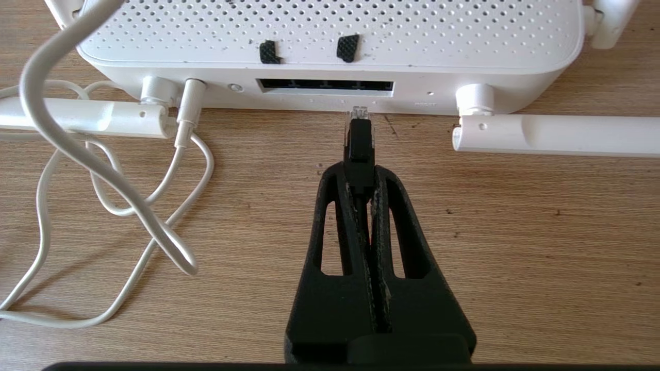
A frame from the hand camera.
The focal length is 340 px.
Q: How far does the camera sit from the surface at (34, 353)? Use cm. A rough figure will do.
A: about 15 cm
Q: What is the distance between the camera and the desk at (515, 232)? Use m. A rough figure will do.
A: about 0.14 m
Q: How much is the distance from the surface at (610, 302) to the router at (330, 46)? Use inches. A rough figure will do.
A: about 6 in
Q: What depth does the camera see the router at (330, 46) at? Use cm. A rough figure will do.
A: about 12 cm
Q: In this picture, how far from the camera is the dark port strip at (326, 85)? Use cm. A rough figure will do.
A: about 14 cm
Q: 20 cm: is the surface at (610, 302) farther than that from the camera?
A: no
